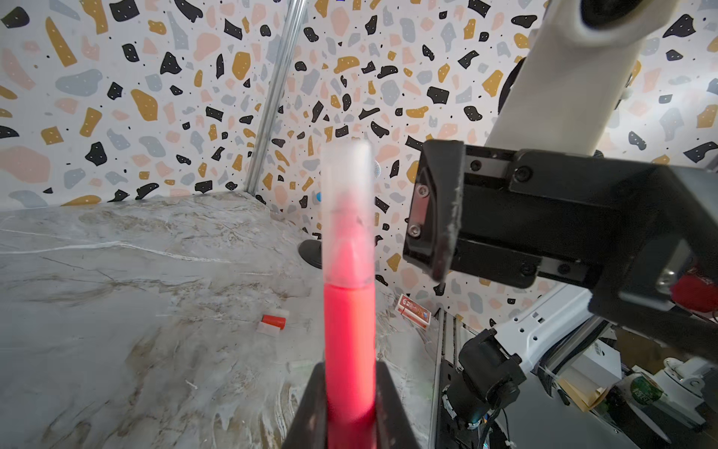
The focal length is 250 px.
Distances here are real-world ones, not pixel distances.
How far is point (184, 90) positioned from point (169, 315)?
0.465 m

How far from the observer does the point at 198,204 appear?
637 mm

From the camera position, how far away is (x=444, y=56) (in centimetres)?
61.7

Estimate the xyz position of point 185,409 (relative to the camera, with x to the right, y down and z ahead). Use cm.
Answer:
(-19.1, 18.6, 28.4)

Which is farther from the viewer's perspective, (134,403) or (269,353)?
(269,353)

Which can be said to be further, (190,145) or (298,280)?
(190,145)

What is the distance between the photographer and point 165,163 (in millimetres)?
604

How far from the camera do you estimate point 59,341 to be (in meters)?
0.284

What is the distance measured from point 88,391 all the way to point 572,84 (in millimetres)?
457

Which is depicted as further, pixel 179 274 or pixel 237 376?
pixel 179 274

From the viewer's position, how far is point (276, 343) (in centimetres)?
40.7

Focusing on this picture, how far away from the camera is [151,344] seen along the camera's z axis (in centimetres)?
32.4

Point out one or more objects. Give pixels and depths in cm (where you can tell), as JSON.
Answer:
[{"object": "bright pink pen", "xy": [349, 342], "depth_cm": 7.2}, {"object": "red-orange cap", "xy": [272, 321], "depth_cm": 42.0}, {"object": "translucent pen cap", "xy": [347, 210]}, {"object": "small red box", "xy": [414, 311], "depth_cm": 63.6}]

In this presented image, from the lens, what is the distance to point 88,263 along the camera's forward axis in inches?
14.84

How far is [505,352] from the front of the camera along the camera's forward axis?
0.389m

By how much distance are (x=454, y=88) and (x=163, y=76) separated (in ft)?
2.122

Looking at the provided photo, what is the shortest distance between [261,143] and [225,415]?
720 millimetres

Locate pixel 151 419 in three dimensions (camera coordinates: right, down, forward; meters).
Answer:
(-0.214, 0.183, 0.264)
